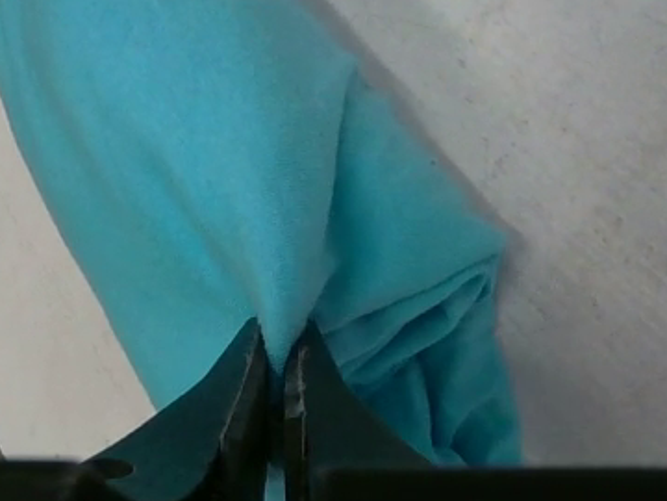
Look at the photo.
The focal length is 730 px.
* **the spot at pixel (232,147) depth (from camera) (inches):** 5.6
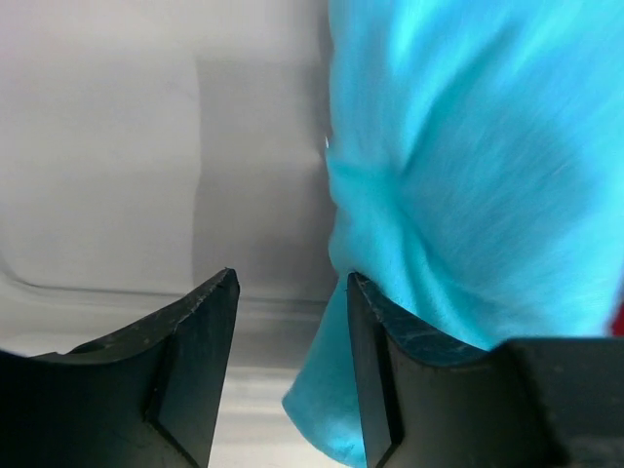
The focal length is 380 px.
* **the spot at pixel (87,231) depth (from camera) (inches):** 6.7
